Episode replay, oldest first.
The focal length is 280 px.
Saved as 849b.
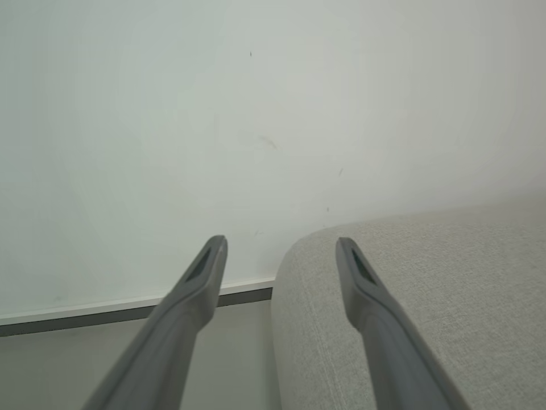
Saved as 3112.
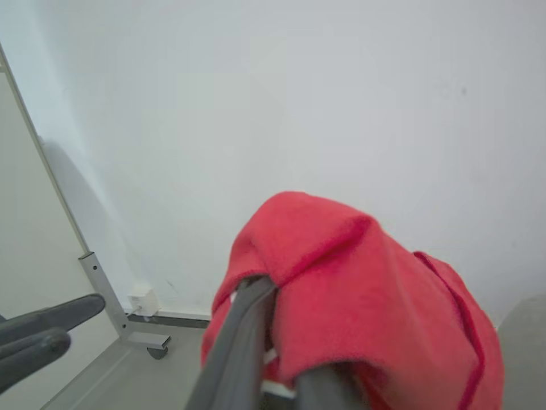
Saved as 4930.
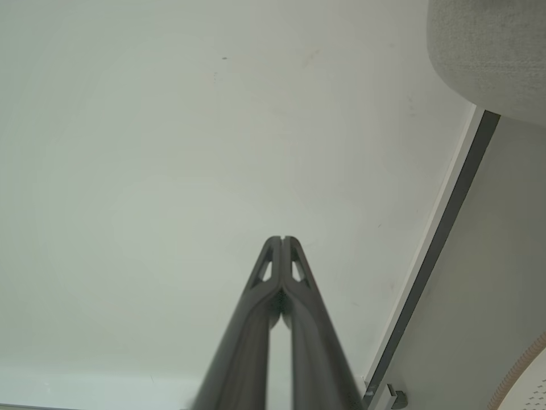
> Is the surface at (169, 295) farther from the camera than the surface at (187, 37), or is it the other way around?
surface at (169, 295)
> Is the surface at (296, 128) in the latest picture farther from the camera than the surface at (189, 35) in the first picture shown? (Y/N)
Y
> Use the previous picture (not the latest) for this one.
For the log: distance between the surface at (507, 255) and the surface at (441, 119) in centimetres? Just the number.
30.7
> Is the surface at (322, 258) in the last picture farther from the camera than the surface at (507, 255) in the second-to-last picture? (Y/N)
Y
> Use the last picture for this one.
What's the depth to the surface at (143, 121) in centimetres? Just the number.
58.7
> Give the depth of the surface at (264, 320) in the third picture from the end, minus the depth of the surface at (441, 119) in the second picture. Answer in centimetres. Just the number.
19.1
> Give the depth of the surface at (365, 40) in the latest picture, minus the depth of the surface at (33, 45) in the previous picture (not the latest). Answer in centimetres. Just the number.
-29.1
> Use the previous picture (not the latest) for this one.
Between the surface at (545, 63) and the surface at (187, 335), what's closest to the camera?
surface at (545, 63)
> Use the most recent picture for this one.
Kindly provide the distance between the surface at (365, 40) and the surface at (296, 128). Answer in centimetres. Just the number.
20.1
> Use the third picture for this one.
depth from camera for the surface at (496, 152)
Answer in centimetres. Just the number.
58.6
